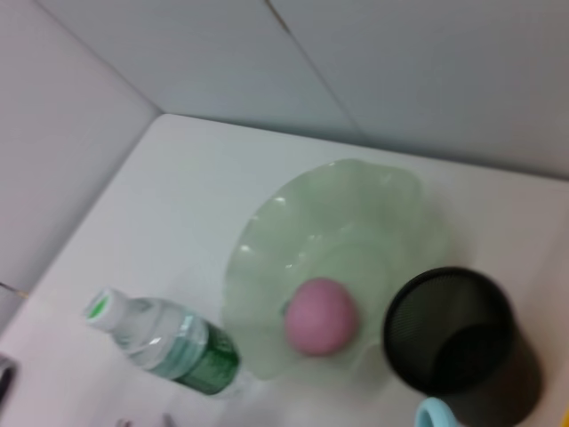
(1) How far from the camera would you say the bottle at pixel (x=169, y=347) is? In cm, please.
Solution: Close to 44.1 cm.
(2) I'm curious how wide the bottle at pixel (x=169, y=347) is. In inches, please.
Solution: 2.3 in
